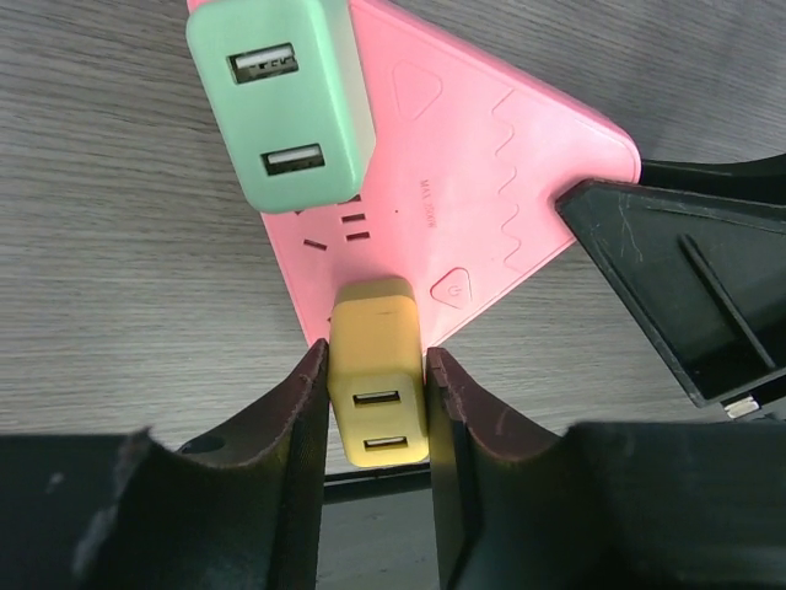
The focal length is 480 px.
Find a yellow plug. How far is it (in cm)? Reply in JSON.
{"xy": [375, 359], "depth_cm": 13.0}
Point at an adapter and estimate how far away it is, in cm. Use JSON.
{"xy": [276, 62], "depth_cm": 9.4}
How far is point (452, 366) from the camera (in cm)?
12.4
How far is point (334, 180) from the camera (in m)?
0.104
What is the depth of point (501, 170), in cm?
13.9
